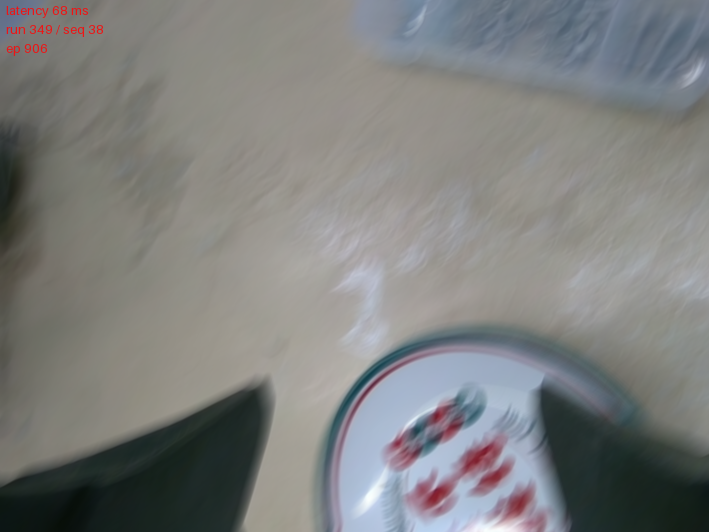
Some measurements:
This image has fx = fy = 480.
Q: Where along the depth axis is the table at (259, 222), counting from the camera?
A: The camera depth at the table at (259, 222) is 15.0 inches.
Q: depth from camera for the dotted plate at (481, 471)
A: The z-distance from the camera to the dotted plate at (481, 471) is 10.4 inches.
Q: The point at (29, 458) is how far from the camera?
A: Measured from the camera, the point at (29, 458) is 20.5 inches away.
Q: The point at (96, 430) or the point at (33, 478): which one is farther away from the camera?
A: Depth comparison of the point at (96, 430) and the point at (33, 478): the farther is the point at (96, 430).
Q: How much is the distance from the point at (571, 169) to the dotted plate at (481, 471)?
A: The straight-line distance between the point at (571, 169) and the dotted plate at (481, 471) is 7.0 inches.
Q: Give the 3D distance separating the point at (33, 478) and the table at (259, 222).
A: As the crow flies, the point at (33, 478) to the table at (259, 222) is 12.4 inches.
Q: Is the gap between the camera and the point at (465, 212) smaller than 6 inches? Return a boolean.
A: false
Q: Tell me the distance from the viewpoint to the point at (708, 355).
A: The picture puts the point at (708, 355) at a depth of 8.6 inches.
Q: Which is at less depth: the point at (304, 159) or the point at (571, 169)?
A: Of the point at (304, 159) and the point at (571, 169), the lower depth value goes to the point at (571, 169).
